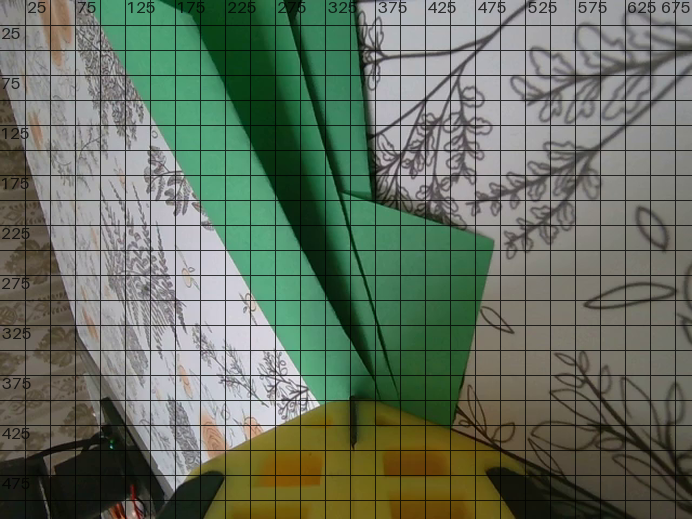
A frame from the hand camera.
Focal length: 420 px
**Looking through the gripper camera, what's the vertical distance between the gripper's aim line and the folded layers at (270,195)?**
up 4.8 cm

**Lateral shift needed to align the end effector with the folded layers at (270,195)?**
left 1.7 cm

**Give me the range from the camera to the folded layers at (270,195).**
around 8.3 cm

